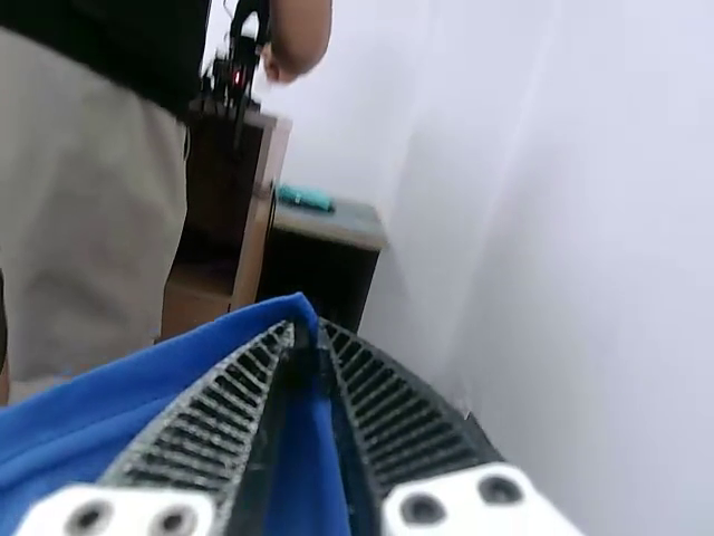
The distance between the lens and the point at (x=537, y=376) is 933 millimetres.
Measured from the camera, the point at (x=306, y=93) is 1306 millimetres away.
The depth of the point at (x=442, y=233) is 1243 millimetres.
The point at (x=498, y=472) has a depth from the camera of 80 millimetres.
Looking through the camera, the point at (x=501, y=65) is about 1120 millimetres away.
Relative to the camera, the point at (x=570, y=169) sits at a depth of 907 millimetres.
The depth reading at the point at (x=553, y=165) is 961 millimetres.
